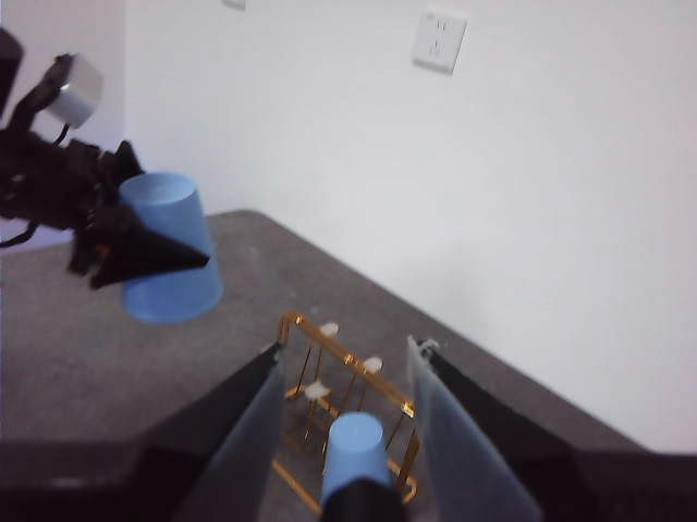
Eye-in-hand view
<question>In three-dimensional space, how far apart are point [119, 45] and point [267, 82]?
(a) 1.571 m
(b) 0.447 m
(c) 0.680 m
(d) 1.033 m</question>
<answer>(b)</answer>
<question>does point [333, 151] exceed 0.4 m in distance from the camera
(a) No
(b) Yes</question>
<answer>(b)</answer>
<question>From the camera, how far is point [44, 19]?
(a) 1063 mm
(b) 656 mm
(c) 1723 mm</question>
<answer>(a)</answer>
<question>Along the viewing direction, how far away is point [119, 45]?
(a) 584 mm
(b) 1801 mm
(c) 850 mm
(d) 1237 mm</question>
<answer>(d)</answer>
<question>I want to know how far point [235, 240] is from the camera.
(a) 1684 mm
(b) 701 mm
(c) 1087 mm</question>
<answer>(c)</answer>
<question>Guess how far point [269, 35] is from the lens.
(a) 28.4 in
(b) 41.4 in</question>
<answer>(b)</answer>
